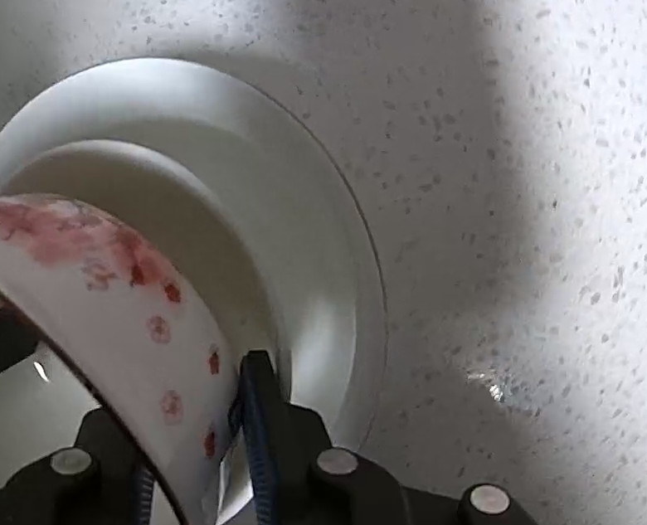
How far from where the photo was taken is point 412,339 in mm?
173

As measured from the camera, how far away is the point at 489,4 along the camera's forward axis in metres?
0.161

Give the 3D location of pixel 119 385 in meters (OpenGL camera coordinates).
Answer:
(-0.031, -0.019, -0.072)

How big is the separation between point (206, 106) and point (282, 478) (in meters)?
0.090

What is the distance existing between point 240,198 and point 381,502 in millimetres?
77

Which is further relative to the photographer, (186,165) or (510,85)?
(510,85)

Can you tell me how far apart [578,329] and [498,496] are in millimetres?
106

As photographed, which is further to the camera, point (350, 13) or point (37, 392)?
point (350, 13)

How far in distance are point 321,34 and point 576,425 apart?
0.168m

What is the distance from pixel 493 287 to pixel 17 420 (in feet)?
0.540

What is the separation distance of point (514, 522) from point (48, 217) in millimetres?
96

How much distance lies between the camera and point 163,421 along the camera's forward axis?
0.261 ft

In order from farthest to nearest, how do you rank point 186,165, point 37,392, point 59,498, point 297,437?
1. point 37,392
2. point 186,165
3. point 297,437
4. point 59,498

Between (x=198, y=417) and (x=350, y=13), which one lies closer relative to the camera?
(x=198, y=417)

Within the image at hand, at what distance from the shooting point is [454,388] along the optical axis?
17.0 centimetres

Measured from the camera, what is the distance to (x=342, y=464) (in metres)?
0.080

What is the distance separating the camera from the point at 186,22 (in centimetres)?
18.5

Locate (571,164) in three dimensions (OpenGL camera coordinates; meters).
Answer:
(0.088, 0.031, -0.159)

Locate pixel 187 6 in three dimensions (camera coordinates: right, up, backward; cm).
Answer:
(-5.1, 10.5, -18.4)

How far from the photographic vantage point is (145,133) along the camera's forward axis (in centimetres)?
12.3

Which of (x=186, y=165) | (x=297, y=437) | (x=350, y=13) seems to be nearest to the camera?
(x=297, y=437)

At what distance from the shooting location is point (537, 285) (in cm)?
16.3

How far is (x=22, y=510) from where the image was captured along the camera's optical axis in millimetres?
57
